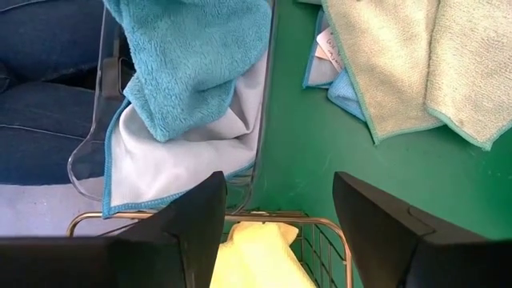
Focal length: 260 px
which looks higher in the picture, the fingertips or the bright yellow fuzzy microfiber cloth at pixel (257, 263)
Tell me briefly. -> In the picture, the fingertips appear higher than the bright yellow fuzzy microfiber cloth at pixel (257, 263).
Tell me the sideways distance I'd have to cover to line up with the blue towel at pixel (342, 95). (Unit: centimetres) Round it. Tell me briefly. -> Close to 8 cm to the right.
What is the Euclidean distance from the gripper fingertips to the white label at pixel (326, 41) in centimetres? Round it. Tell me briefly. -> Roughly 23 cm.
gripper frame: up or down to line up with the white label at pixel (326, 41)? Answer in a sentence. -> You'd move up.
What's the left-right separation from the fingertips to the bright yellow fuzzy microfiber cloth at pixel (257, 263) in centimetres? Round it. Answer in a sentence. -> It comes to 1 cm to the left.
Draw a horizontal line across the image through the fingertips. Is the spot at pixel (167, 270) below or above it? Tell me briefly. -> In the image, the spot at pixel (167, 270) is below the fingertips.
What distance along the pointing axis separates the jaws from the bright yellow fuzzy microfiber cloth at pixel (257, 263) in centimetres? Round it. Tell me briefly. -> 7 cm along the approach axis.
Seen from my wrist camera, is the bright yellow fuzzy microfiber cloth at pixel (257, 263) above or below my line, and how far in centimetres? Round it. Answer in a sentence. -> You need 11 cm down.
